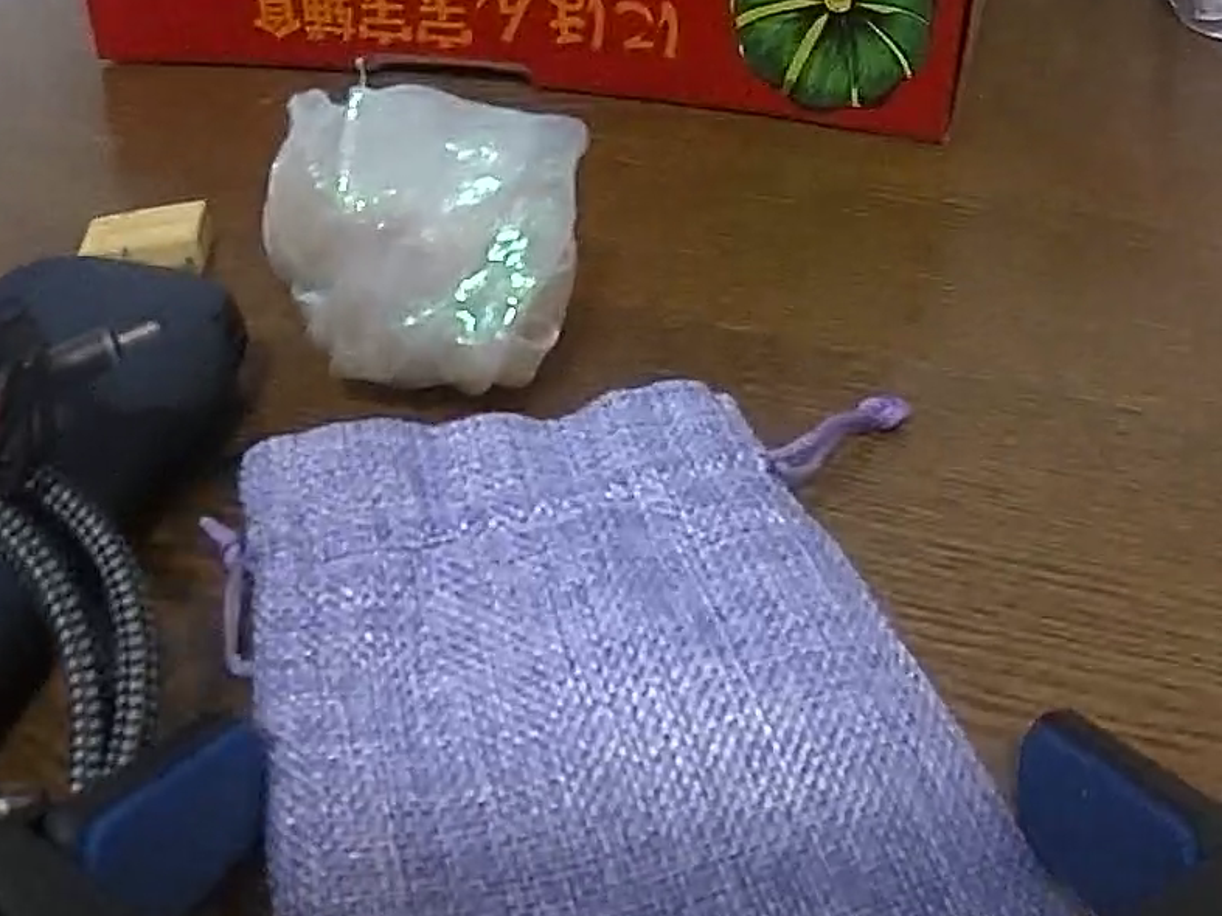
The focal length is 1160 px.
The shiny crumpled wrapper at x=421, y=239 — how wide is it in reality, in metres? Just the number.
0.06
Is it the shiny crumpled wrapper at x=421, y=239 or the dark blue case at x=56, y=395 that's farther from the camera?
shiny crumpled wrapper
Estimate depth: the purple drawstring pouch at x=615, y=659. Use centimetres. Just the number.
17
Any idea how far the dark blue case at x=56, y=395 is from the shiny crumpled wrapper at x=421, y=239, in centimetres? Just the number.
7
